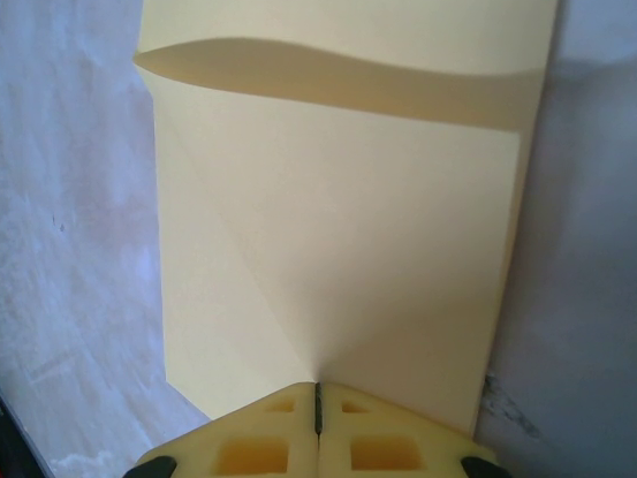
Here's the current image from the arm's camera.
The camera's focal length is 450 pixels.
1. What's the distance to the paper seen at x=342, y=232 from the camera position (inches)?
3.2
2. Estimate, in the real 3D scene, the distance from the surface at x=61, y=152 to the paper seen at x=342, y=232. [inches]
5.6
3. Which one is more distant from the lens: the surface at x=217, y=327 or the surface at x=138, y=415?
surface at x=138, y=415
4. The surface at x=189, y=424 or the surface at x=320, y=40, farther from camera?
surface at x=189, y=424
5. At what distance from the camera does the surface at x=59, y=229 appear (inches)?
7.5
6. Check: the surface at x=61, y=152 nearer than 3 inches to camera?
Nope
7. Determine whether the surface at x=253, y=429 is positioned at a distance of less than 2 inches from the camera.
Nope
